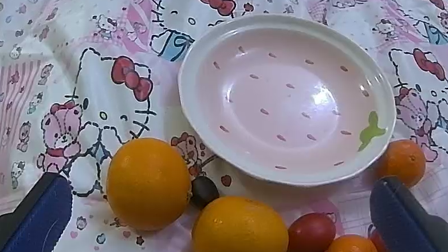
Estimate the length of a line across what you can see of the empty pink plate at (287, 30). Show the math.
Actual size ≈ 19.4 cm
Edge pixels: (178, 72), (392, 129)
Apparent size = √((392 - 178)² + (129 - 72)²) = 221 px
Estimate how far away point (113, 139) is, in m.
0.264
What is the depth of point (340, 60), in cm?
35.3
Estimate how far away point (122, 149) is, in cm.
22.3
